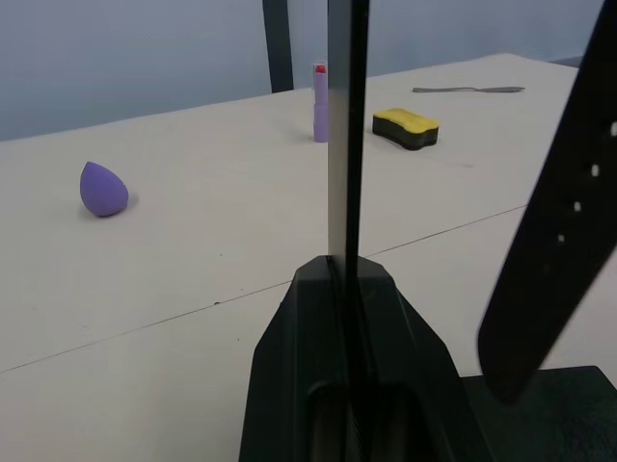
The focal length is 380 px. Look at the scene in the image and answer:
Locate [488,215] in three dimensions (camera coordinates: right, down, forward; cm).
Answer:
(13.2, -1.1, 27.2)

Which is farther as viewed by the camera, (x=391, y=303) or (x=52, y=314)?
(x=52, y=314)

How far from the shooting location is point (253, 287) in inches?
8.95

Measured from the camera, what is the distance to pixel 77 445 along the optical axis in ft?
0.51

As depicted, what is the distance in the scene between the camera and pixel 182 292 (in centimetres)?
22.9

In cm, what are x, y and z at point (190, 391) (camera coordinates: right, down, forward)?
(-5.3, 7.4, 17.2)

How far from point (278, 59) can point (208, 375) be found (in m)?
0.61

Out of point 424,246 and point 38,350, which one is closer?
point 38,350

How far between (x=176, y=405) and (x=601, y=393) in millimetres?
178

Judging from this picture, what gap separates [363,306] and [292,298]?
0.56 inches

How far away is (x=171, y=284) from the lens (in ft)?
0.77

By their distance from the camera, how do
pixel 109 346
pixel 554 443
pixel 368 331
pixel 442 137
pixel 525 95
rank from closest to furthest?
pixel 368 331 < pixel 554 443 < pixel 109 346 < pixel 442 137 < pixel 525 95

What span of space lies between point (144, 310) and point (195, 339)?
0.04 meters

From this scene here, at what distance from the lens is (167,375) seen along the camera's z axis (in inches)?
7.09

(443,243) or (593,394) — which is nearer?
(593,394)

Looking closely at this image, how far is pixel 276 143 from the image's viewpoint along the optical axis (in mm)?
413

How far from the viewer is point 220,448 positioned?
0.15 m

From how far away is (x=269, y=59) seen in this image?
2.159 ft

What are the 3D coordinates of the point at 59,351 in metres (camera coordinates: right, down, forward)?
(-0.130, 0.065, 0.197)

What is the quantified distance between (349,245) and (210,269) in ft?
0.63

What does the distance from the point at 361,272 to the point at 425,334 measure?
0.057ft

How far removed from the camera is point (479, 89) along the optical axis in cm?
53.2

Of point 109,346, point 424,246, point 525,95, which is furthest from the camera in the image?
point 525,95
